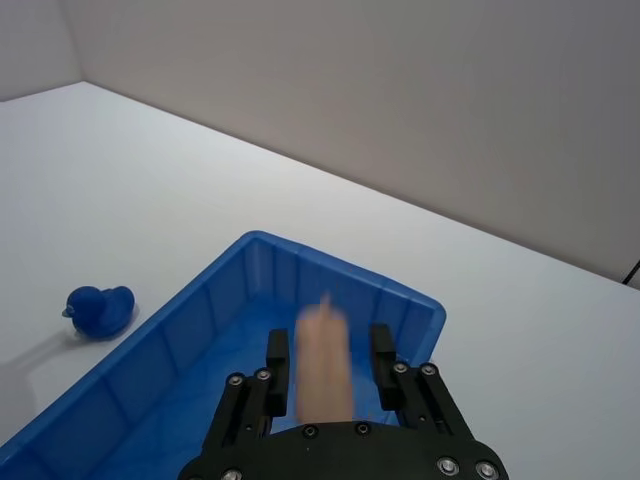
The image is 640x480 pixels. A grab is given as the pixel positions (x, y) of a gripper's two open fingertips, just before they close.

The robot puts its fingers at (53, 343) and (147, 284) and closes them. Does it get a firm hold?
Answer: Yes

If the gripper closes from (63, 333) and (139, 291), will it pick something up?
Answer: Yes

